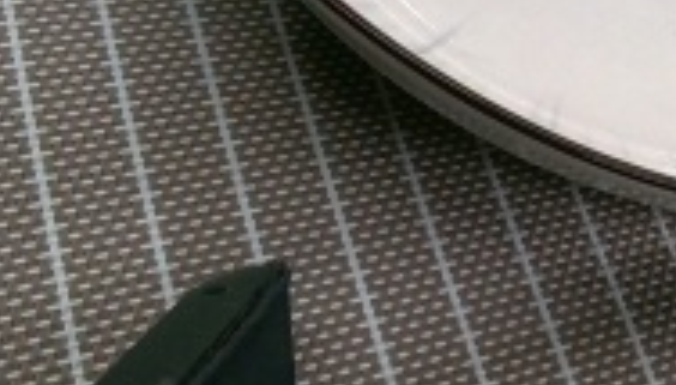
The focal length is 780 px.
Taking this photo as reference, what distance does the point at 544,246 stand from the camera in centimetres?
11.8

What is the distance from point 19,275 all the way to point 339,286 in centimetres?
4.1

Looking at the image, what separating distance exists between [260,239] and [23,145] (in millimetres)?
35

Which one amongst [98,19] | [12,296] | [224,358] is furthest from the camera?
[98,19]

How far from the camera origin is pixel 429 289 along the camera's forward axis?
0.373 feet

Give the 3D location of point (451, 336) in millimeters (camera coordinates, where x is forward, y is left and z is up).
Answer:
(111, -16, -21)

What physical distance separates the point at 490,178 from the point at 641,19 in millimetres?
41

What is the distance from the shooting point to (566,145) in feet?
0.293

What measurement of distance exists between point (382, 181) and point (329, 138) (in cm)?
1.1

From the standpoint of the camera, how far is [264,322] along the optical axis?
85 millimetres

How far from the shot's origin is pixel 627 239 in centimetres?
12.0

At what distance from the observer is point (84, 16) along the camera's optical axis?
131mm

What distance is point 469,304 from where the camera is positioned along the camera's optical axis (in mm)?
113

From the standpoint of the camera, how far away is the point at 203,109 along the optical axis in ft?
0.409

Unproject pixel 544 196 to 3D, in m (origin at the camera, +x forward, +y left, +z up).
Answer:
(0.122, -0.033, 0.000)

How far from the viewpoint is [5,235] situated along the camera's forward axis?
11.4 centimetres

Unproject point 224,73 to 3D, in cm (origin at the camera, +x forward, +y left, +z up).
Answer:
(12.8, 1.6, 1.8)

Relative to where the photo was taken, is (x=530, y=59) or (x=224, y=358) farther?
(x=530, y=59)

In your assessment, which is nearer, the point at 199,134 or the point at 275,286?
the point at 275,286

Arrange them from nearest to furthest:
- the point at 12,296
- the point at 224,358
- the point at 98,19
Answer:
the point at 224,358 < the point at 12,296 < the point at 98,19

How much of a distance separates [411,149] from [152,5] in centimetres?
4.6

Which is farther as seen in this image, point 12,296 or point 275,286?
point 12,296
